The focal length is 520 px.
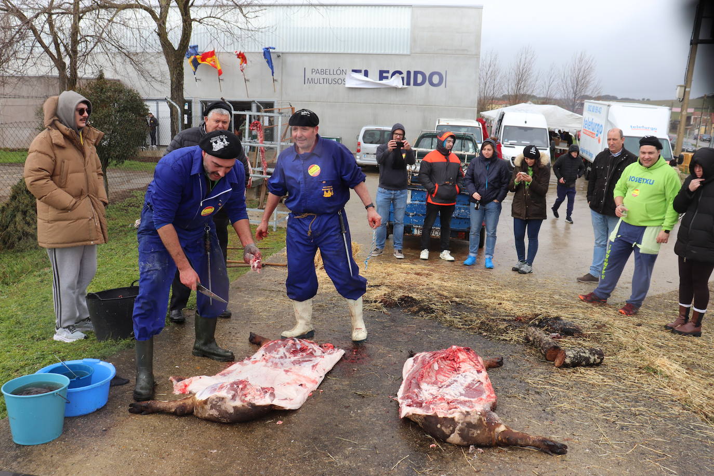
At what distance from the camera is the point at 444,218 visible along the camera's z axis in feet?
28.0

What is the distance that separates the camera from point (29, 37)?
11.3m

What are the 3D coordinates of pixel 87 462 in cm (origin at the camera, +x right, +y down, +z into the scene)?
(-155, 129, 298)

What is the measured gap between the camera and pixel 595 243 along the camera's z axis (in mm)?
7230

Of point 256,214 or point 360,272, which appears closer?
point 360,272

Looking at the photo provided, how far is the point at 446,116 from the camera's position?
24.1m

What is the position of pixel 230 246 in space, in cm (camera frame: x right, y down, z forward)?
(-206, 13, 852)

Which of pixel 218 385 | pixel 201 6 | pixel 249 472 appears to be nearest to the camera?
pixel 249 472

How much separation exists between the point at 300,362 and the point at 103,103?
8.46 metres

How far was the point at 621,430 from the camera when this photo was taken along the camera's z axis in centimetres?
354

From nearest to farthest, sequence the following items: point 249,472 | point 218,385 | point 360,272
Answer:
point 249,472 → point 218,385 → point 360,272

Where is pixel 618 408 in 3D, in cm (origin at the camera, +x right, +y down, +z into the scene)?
(192, 125, 383)

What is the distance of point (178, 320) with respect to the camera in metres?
5.12

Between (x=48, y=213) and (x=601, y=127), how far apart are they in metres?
19.4

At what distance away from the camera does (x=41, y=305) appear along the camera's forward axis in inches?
222

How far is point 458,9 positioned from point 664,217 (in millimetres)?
20656

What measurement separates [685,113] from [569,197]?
5.99 m

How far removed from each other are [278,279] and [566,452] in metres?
4.39

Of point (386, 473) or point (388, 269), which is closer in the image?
point (386, 473)

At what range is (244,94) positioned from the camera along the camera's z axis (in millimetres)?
25562

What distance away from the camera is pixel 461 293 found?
21.4ft

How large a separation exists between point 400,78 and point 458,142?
10.9m

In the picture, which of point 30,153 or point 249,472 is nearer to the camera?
point 249,472
